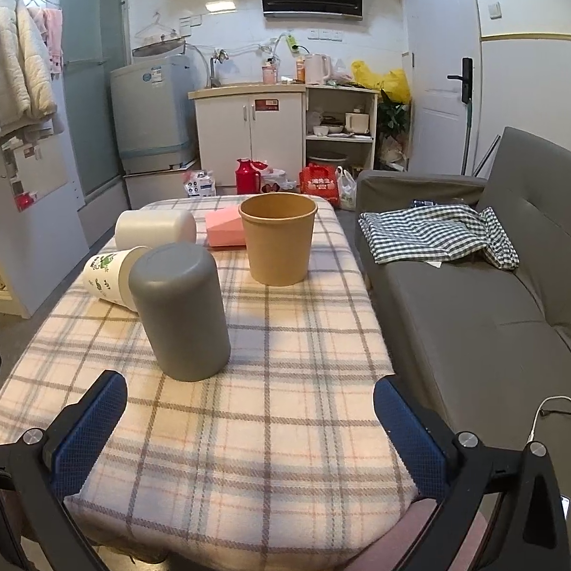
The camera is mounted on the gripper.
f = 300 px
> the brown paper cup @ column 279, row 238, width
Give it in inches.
2.9 in
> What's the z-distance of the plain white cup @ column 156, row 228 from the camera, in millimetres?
373 mm
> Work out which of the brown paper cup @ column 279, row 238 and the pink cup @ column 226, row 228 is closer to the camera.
The brown paper cup
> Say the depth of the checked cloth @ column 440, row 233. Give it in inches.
30.7 in
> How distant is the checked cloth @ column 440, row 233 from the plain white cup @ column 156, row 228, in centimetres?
82.3 cm
